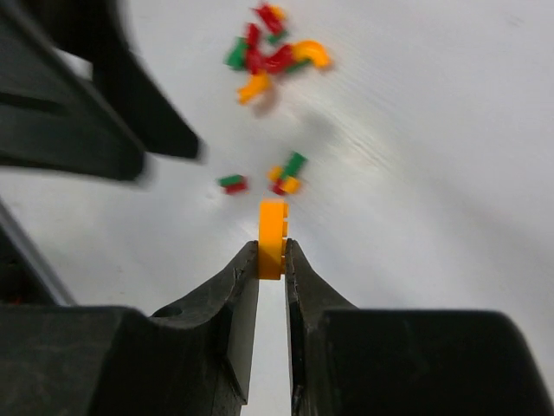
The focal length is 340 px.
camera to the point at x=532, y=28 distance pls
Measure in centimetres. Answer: 29.4 centimeters.
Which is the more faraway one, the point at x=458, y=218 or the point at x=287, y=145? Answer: The point at x=287, y=145.
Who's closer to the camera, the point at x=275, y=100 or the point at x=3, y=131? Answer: The point at x=3, y=131.
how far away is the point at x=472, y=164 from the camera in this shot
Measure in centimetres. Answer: 30.5 centimeters.
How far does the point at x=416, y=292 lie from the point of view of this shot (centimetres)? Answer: 31.4 centimeters.
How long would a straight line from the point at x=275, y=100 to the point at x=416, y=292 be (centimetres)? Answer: 24.3 centimeters.
